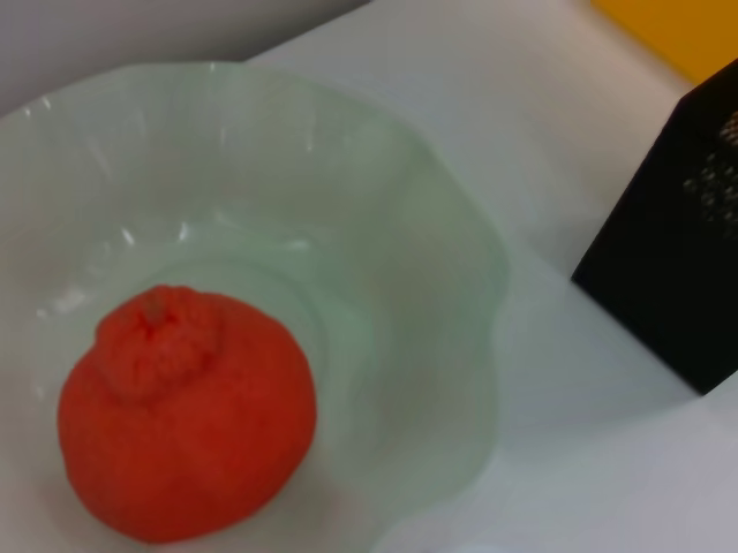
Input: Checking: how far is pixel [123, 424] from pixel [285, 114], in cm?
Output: 14.6 cm
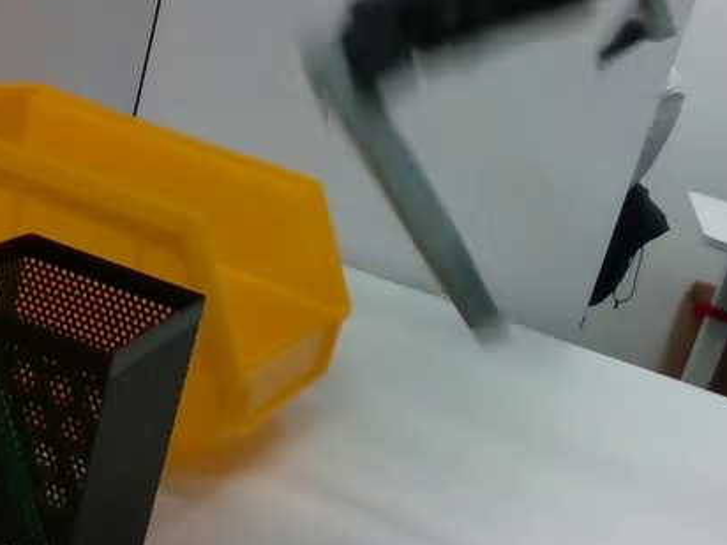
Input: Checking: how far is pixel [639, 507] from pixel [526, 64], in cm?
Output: 37.8 cm
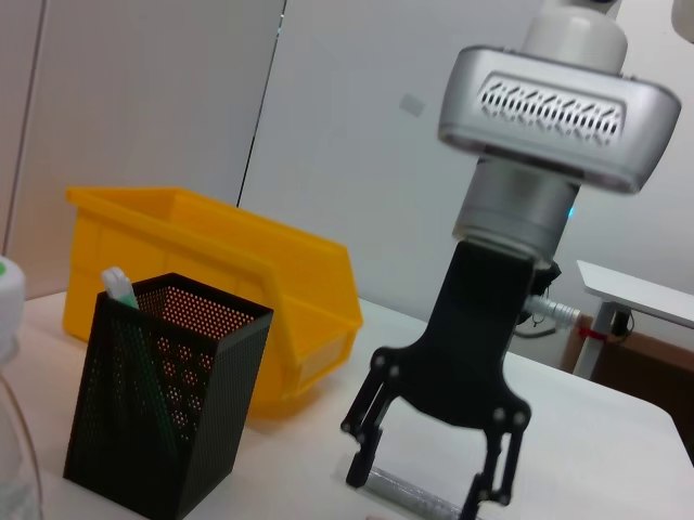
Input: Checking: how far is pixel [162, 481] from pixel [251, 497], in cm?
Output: 6.6 cm
